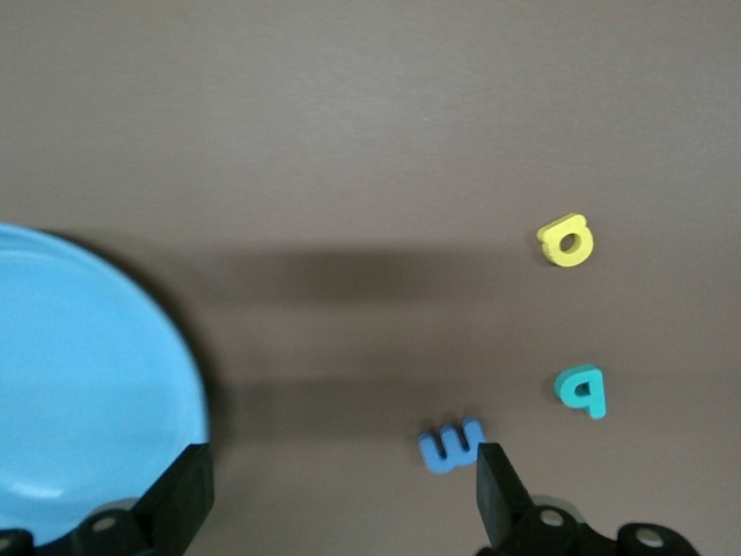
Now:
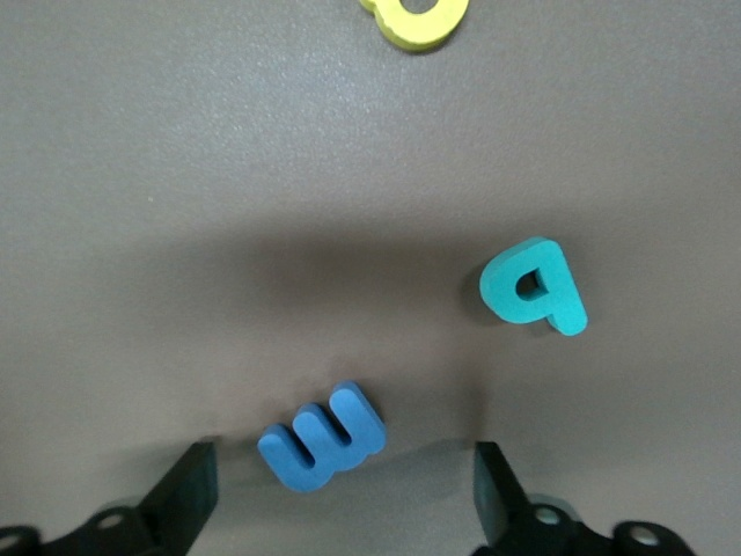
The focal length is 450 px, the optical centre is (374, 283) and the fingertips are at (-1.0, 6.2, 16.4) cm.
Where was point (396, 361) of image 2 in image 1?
[501, 412]
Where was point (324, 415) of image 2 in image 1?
[459, 433]
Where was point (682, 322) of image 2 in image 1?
[652, 423]
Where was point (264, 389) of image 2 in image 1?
[424, 412]
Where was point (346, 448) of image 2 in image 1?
[466, 453]
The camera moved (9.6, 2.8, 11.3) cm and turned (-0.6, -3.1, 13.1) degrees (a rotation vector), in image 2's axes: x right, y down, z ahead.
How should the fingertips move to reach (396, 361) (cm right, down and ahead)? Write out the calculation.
Same point in image 1: (501, 412)
Lens distortion: small
Without the rotation = (501, 412) rotated by (0.6, 3.1, -13.1) degrees = (553, 374)
Shift in x = 553 - 396 = 157 px
Pixels from centre = 553 - 374 = 179 px
Depth = (focal length * move right - pixels from centre * move ahead) / shift = (450 * 9.6 - 179 * 11.3) / 157 = (4320 - 2022.7) / 157 = 2297.3 / 157 = 14.6 cm
Right of the camera = (x - centre x) * depth / focal length = (396 - 374) * 14.6 / 450 = 0.7 cm
Down from the camera = (y - centre y) * depth / focal length = (361 - 283) * 14.6 / 450 = 2.5 cm
From the fingertips = (right, down, depth) - fingertips = (0.7, 2.5, 14.6) - (-1.0, 6.2, 16.4) = (1.7, -3.7, -1.8) cm
Between the fingers? no
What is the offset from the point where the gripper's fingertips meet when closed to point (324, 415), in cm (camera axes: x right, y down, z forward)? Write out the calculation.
Same point in image 1: (459, 433)
Lens distortion: small
Without the rotation = (459, 433) rotated by (0.6, 3.1, -13.1) degrees = (516, 404)
Shift in x = 516 - 324 = 192 px
Pixels from centre = 516 - 374 = 142 px
Depth = (focal length * move right - pixels from centre * move ahead) / shift = (450 * 9.6 - 142 * 11.3) / 192 = (4320 - 1604.6) / 192 = 2715.4 / 192 = 14.1 cm
Right of the camera = (x - centre x) * depth / focal length = (324 - 374) * 14.1 / 450 = -1.6 cm
Down from the camera = (y - centre y) * depth / focal length = (415 - 283) * 14.1 / 450 = 4.1 cm
From the fingertips = (right, down, depth) - fingertips = (-1.6, 4.1, 14.1) - (-1.0, 6.2, 16.4) = (-0.6, -2.1, -2.3) cm
Between the fingers? no
